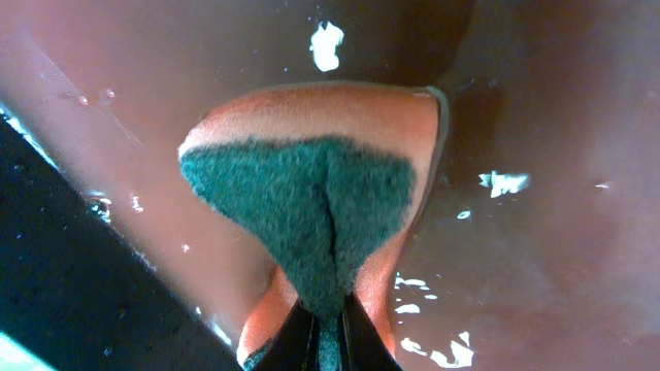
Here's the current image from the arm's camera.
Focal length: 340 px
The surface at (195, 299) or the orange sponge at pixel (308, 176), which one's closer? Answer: the orange sponge at pixel (308, 176)
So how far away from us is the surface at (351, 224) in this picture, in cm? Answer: 7.9 centimeters
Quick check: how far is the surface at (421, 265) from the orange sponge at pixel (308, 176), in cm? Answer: 4.5 centimeters
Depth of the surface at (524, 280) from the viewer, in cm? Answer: 9.7 centimeters
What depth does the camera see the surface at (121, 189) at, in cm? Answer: 10.2 centimeters
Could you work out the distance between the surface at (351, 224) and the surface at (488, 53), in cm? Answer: 4.8 centimeters
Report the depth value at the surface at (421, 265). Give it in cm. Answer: 9.7 centimeters
